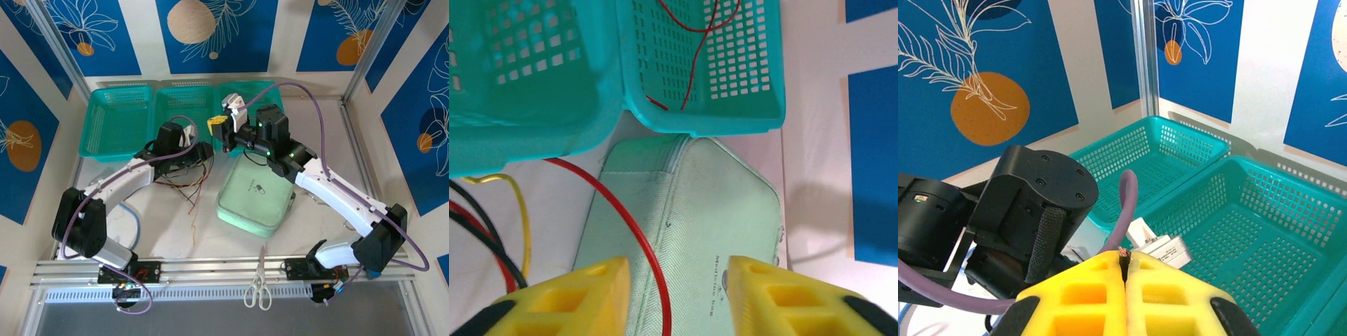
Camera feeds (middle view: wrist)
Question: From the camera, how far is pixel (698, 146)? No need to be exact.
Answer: 23 cm

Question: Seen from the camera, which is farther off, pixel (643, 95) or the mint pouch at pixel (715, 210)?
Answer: the mint pouch at pixel (715, 210)

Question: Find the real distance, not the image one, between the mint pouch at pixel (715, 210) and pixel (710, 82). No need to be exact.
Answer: 20 cm

